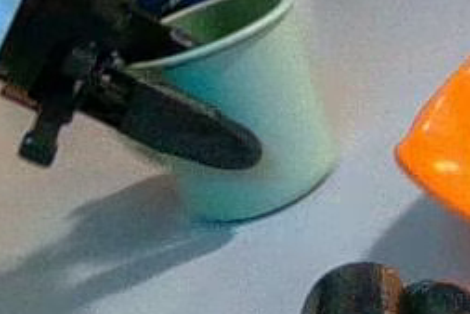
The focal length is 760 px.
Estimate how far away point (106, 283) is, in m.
0.331
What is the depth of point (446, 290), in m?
0.088
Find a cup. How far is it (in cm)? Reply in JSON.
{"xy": [248, 67], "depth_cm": 29.5}
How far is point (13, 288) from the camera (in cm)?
35.1
